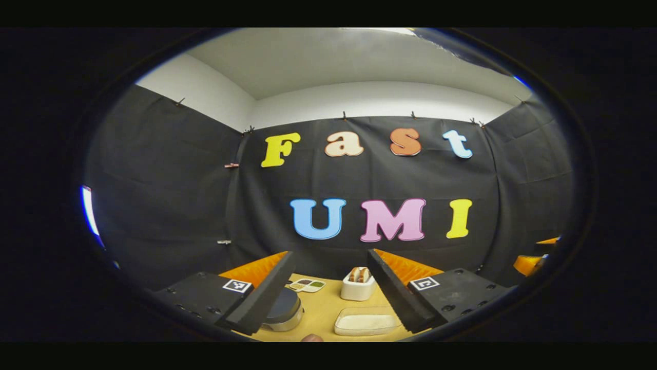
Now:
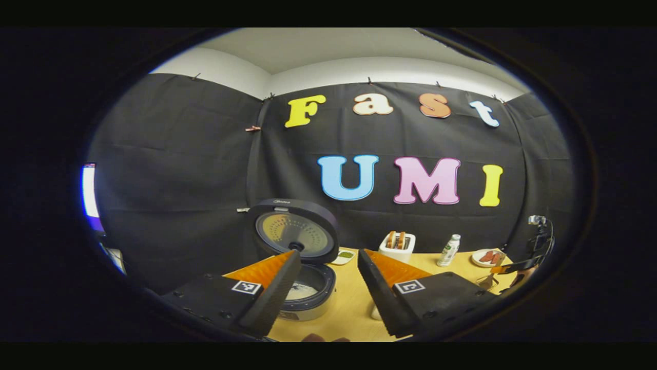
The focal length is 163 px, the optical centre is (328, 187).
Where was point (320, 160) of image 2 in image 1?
[292, 202]
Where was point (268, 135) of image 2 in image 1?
[245, 173]
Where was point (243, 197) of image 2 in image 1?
[222, 230]
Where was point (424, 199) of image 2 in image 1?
[389, 237]
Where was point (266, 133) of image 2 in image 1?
[243, 170]
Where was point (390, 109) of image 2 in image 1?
[360, 149]
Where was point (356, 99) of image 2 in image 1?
[329, 139]
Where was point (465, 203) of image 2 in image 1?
[431, 238]
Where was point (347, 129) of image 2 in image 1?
[318, 171]
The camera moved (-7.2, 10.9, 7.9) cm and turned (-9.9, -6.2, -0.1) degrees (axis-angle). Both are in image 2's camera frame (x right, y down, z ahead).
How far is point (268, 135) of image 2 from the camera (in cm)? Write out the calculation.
In image 1: (245, 173)
Lens distortion: too large to triangulate
Depth ≈ 117.7 cm
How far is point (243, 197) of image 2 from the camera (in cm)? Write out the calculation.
In image 1: (222, 230)
Lens distortion: too large to triangulate
Depth ≈ 116.5 cm
